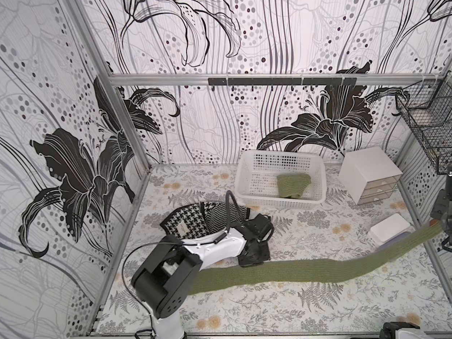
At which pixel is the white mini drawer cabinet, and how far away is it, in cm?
(368, 174), 101.0 cm
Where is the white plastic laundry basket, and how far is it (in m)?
(264, 178), 1.178 m
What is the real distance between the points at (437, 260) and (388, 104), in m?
0.620
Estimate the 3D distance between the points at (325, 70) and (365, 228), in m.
0.600
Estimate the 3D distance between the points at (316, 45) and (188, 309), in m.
0.946
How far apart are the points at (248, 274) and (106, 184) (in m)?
0.605
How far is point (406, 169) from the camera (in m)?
1.222
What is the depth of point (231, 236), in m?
0.624
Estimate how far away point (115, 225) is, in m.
1.023
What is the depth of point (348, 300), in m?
0.846
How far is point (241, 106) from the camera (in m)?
1.048
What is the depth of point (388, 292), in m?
0.862
